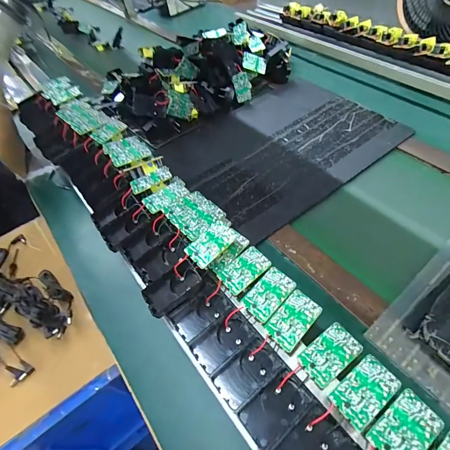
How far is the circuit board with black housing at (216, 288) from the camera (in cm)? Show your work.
Edges: (257, 250), (181, 336)
Real span: about 14.7 cm
Span in the image = sqrt((257 - 181)^2 + (336 - 250)^2) = 115 px
Focal length: about 300 px
Distance from the camera = focal length * real span / span in the image = 300 * 14.7 / 115 = 38.3 cm
